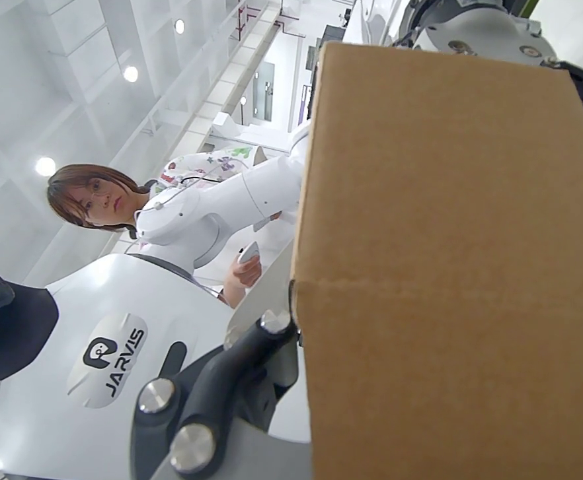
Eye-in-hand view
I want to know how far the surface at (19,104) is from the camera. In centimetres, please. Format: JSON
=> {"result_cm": 414.4}
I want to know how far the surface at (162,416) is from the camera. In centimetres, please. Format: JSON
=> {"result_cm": 7.1}
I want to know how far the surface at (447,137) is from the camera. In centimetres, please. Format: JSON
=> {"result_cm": 7.6}
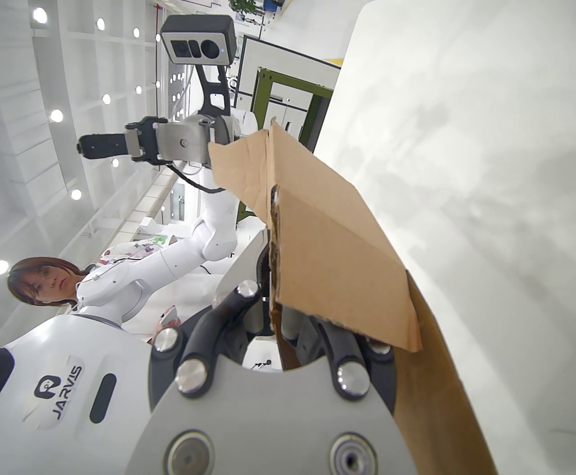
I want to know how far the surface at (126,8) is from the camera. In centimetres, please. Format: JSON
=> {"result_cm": 428.8}
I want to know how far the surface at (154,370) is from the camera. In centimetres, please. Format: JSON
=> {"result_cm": 6.0}
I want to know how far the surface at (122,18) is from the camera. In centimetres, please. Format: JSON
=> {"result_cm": 429.3}
